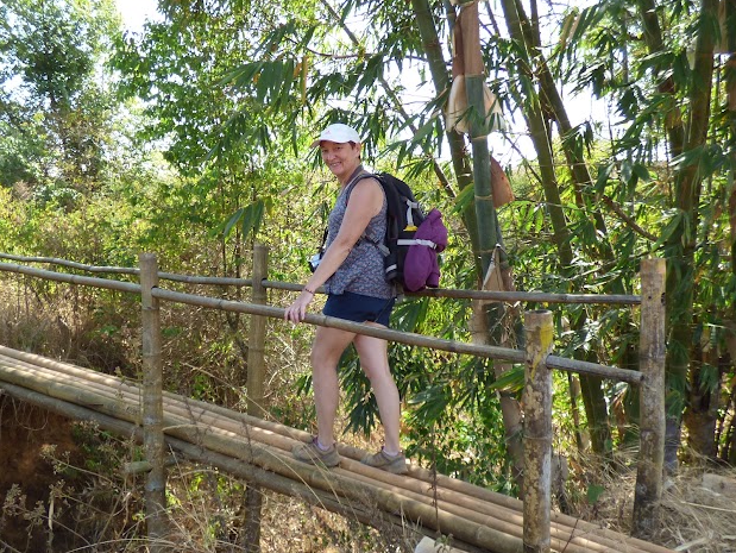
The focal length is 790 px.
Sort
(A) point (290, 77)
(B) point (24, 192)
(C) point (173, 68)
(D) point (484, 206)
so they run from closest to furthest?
(D) point (484, 206), (A) point (290, 77), (C) point (173, 68), (B) point (24, 192)

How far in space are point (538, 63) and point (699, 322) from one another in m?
1.74

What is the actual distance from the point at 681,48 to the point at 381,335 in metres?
2.28

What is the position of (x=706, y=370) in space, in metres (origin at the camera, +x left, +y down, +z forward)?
(-1.91, 0.53, 4.58)

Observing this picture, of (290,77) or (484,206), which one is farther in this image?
(290,77)

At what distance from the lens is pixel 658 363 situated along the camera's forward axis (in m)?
2.96

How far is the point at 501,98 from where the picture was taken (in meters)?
4.12

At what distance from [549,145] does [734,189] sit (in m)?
1.01

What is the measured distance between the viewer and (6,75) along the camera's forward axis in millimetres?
16029

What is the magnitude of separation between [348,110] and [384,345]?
79.3 inches

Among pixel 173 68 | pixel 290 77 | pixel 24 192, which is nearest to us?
pixel 290 77

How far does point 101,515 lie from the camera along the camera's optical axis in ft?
14.3

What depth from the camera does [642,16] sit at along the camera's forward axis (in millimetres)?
4416

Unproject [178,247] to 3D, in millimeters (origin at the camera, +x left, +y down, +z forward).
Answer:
(1766, -265, 7331)

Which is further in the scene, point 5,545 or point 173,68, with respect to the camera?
point 173,68

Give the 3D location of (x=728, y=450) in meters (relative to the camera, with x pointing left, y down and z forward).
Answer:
(-2.29, 1.11, 5.13)

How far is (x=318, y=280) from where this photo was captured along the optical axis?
2.93m

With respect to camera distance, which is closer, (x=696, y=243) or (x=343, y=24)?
(x=696, y=243)

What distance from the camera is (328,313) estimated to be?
316cm

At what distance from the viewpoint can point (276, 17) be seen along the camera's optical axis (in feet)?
22.6

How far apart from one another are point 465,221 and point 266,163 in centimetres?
304

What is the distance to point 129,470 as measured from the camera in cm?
352

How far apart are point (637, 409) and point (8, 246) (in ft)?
21.5
